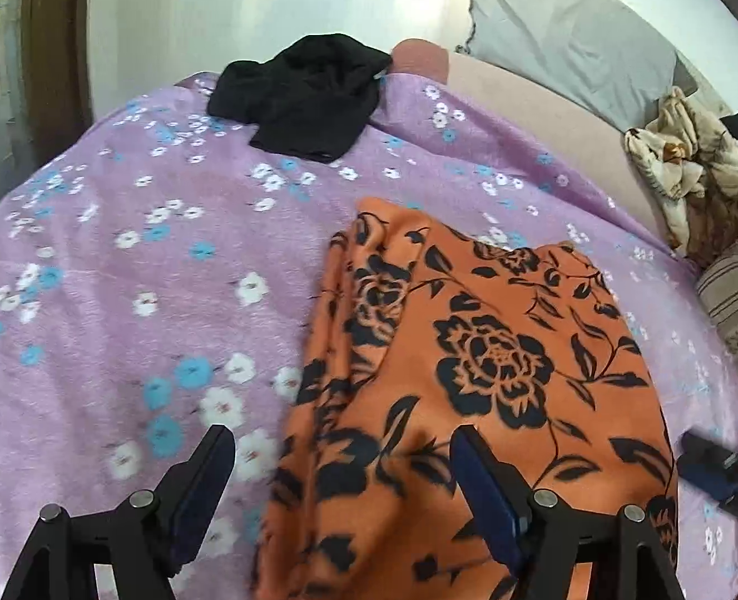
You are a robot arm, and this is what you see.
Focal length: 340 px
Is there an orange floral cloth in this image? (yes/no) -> Yes
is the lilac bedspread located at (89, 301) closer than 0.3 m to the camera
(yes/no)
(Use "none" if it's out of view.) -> Yes
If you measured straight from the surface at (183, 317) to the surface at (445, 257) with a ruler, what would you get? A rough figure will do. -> Roughly 0.17 m.
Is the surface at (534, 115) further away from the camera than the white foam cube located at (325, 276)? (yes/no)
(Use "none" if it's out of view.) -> none
